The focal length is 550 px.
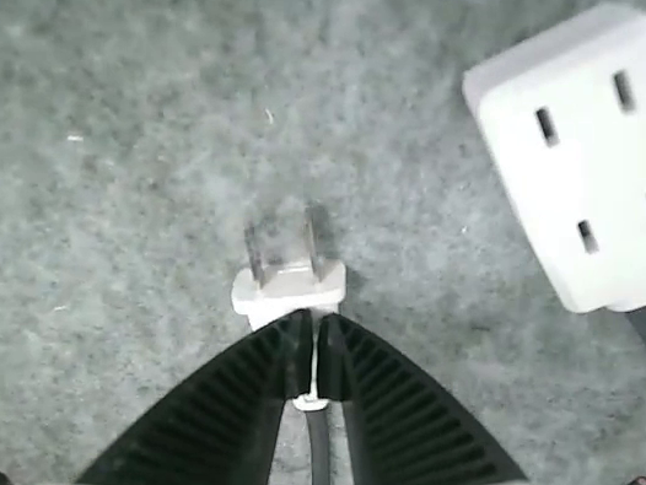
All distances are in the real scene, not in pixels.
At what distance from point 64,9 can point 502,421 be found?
0.130 metres

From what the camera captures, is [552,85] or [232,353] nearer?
[552,85]

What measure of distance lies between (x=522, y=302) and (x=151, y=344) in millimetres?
87

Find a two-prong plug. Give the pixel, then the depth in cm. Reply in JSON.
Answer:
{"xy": [287, 278], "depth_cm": 12.1}

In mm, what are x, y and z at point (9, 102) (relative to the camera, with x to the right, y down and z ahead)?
(-60, -27, 110)

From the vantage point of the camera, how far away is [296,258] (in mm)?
120

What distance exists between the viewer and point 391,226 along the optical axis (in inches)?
4.48

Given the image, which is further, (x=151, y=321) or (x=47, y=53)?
(x=151, y=321)

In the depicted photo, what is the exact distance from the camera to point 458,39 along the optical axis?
9.5cm

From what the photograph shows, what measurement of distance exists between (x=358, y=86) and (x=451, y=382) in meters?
0.074

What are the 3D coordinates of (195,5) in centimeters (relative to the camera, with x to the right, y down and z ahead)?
(-2.2, -4.1, 9.7)

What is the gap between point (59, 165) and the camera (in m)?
0.115

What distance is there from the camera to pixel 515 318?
0.121m

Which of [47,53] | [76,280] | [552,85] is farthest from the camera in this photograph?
[76,280]

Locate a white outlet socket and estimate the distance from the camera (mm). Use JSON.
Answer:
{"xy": [588, 157], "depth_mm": 87}

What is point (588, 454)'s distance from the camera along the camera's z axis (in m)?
0.139

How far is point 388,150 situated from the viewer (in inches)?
4.18

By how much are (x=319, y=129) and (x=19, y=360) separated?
98 mm

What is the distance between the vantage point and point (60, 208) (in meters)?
0.120
